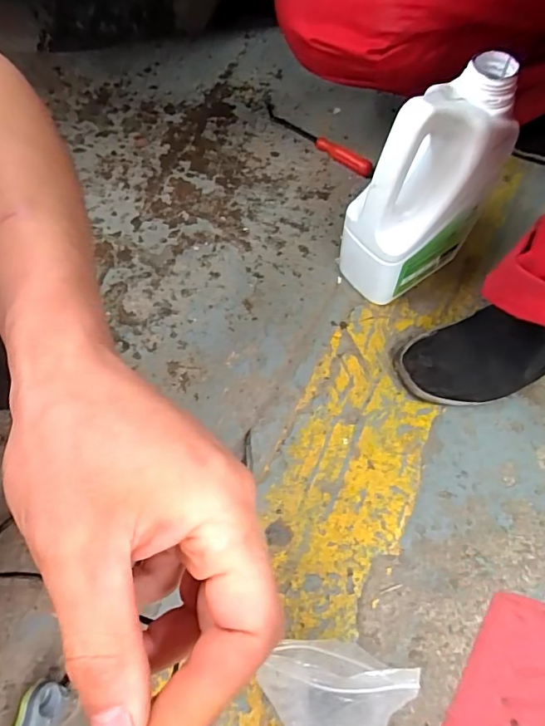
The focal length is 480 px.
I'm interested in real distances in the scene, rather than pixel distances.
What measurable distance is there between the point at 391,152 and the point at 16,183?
317 mm

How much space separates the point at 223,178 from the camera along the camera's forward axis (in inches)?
27.57

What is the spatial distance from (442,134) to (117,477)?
1.408ft

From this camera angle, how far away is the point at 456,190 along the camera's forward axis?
0.464 metres

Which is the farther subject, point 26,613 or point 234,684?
point 26,613

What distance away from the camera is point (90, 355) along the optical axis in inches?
7.25

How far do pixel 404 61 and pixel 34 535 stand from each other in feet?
1.923

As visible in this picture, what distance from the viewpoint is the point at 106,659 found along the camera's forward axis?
0.476 feet

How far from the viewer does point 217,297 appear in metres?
0.616

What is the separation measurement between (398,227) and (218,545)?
0.426 metres

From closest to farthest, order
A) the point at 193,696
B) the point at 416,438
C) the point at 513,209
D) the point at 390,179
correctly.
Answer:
the point at 193,696, the point at 390,179, the point at 416,438, the point at 513,209

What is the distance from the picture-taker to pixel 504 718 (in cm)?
8.8

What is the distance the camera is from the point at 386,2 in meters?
0.485

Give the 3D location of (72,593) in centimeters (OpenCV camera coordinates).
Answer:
(-6.1, 7.0, 14.7)

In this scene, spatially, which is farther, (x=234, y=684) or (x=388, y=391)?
(x=388, y=391)

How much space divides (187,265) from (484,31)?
42.0cm

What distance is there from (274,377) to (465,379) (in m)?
0.213

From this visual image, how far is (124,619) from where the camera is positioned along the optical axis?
0.152 metres

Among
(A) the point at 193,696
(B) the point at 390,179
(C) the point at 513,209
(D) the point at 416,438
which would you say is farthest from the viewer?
(C) the point at 513,209

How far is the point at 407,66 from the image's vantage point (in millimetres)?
547

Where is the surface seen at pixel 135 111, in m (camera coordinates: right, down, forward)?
(-0.216, -0.396, 0.761)

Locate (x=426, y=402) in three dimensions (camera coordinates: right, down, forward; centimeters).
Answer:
(17.5, 4.5, 54.8)

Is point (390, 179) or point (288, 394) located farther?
point (288, 394)
